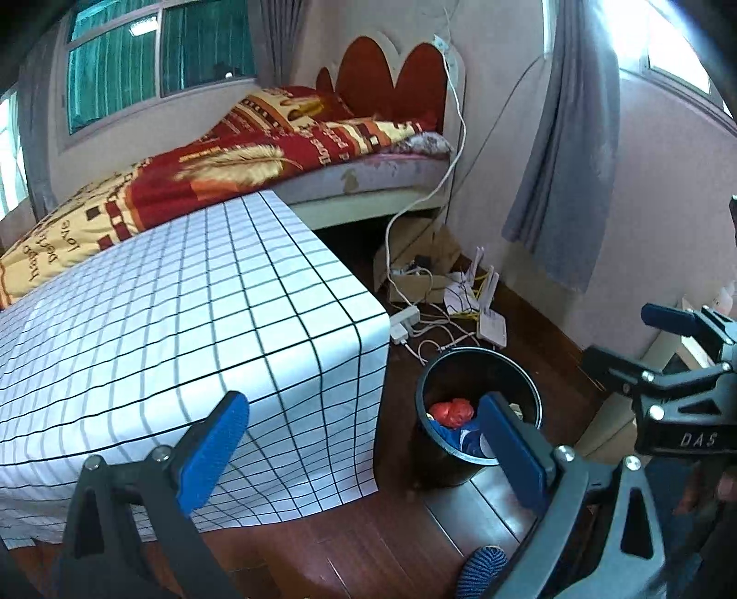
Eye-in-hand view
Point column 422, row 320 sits 91.4 centimetres from the camera.
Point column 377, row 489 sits 52.6 centimetres from the camera.
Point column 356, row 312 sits 28.8 centimetres from the camera.
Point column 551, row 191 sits 53.1 centimetres from the camera.
